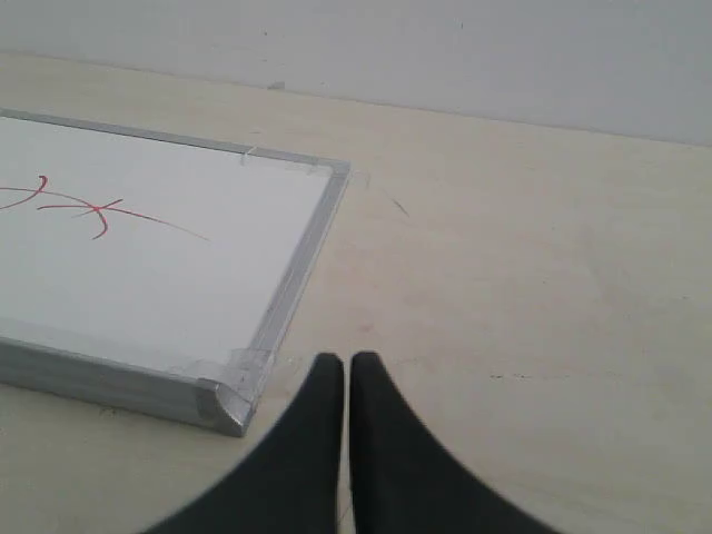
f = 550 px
Query: What direction, left or right, puts the gripper in line with the whiteboard at pixel [159, 250]?
1: left
2: right
Result: 1
Query: How far forward along the approach axis does the whiteboard at pixel [159, 250] sit relative to the gripper's fingertips?
1: 29 cm
2: 100 cm
3: 53 cm
Result: 1
